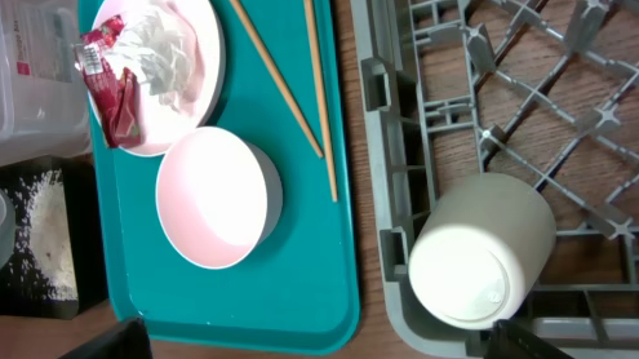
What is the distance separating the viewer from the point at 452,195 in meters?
0.238

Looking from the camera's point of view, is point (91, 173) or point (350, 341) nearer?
point (350, 341)

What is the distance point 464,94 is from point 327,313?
209mm

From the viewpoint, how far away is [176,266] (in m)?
0.437

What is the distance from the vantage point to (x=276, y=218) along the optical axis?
0.360 m

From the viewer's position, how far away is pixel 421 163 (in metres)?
0.312

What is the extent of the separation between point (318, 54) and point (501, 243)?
0.726 ft

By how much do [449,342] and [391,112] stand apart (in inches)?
5.18

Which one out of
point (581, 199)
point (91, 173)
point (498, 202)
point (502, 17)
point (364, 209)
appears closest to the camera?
point (498, 202)

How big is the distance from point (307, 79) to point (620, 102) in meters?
0.224

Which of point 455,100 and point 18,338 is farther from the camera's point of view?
point 18,338

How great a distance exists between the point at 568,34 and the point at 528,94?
0.048m

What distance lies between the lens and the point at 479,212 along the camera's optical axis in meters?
0.209

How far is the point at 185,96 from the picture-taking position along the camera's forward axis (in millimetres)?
394

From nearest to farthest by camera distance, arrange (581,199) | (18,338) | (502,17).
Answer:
(581,199) < (502,17) < (18,338)

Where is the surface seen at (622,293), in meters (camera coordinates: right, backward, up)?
(0.188, -0.257, -0.071)

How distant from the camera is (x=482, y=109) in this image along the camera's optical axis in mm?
300

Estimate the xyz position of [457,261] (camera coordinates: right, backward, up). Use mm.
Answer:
(67, -202, -40)

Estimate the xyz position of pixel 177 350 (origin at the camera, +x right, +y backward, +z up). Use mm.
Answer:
(-153, -445, -185)

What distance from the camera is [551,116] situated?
281mm

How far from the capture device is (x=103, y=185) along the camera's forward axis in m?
0.467

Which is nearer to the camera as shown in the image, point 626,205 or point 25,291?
point 626,205

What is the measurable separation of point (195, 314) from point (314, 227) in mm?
171
